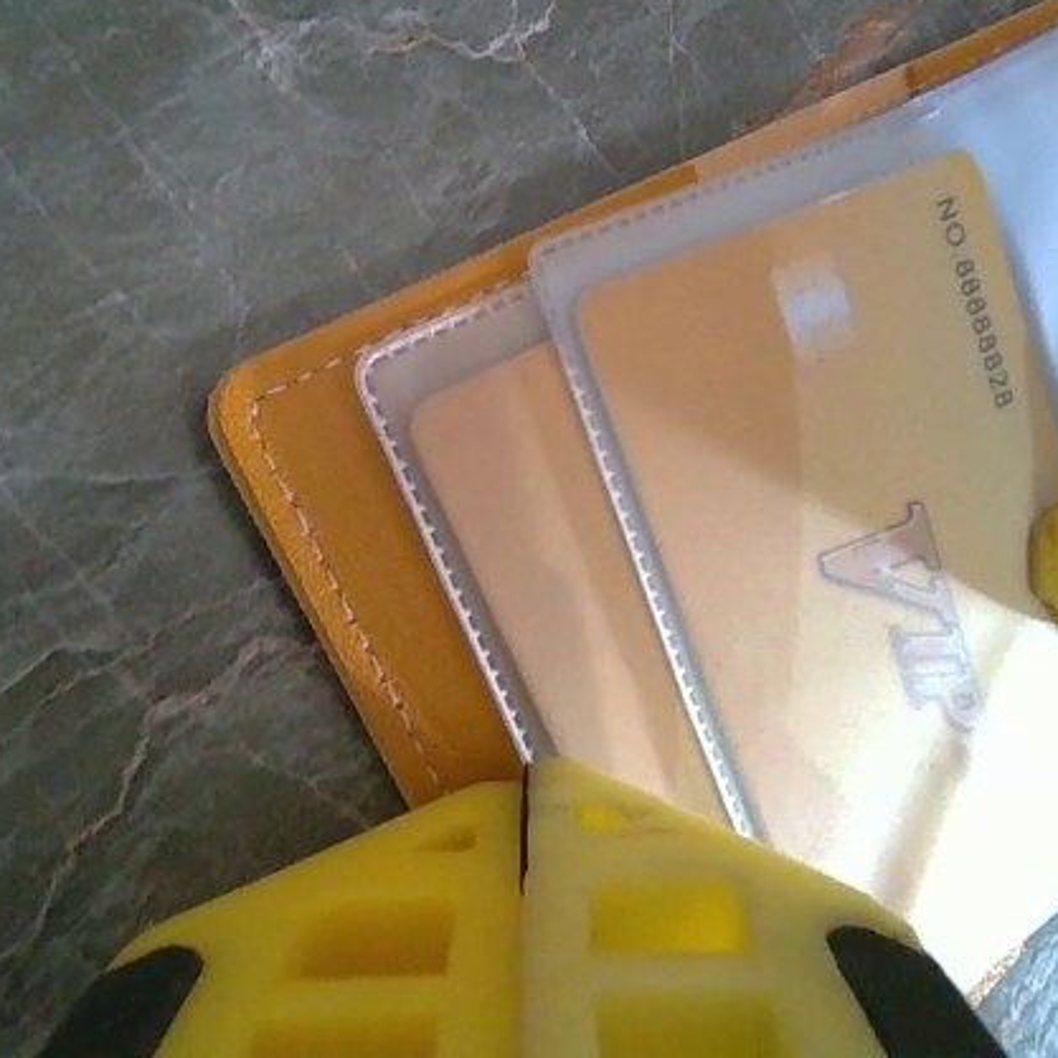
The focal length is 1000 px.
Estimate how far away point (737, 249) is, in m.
0.11
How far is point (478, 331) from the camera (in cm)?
10.2
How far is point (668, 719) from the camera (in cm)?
10.6
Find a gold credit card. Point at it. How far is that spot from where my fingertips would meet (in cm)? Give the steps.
Where the fingertips would meet: at (540, 820), depth ≈ 9.4 cm
Gold credit card: at (825, 404), depth ≈ 11.4 cm
Ahead = object depth − fingertip depth = 11.4 − 9.4 = 2.0 cm
Right of the fingertips ≈ 3.3 cm
Down from the fingertips ≈ -4.0 cm
Distance = √(ahead² + right² + down²) = √(2.0² + 3.3² + (-4.0)²) = 5.6 cm
